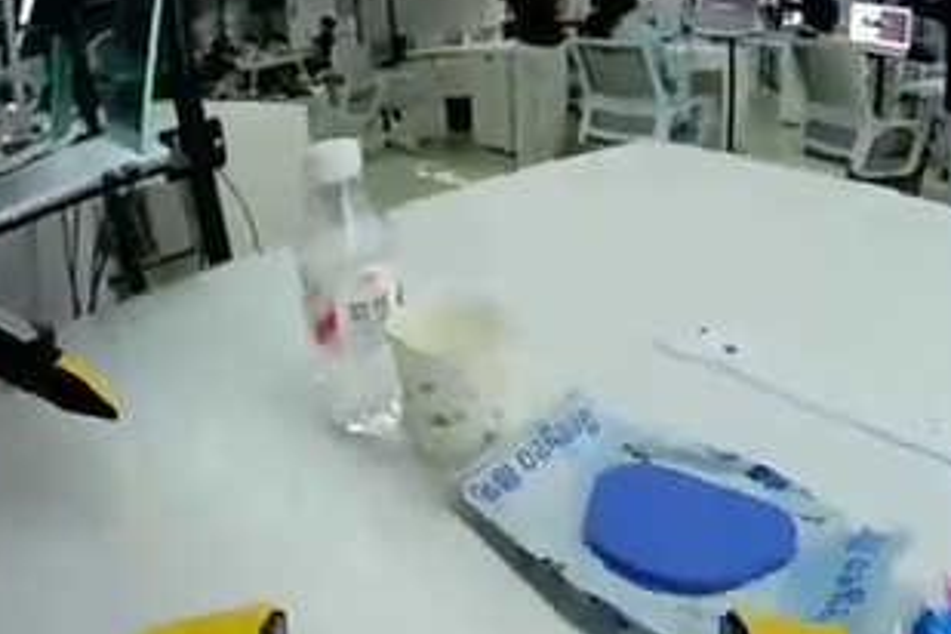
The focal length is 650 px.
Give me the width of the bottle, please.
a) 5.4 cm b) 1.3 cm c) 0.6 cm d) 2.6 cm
a
